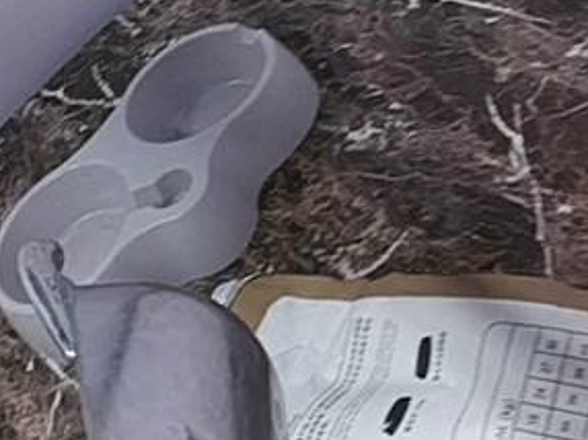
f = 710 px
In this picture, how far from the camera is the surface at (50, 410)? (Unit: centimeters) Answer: 46.5
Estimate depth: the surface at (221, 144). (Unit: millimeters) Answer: 483
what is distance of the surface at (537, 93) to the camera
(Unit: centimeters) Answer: 46.7
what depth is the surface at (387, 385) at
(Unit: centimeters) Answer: 29.1
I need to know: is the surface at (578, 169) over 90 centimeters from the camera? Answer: no
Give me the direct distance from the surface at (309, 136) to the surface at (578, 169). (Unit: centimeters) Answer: 20.0
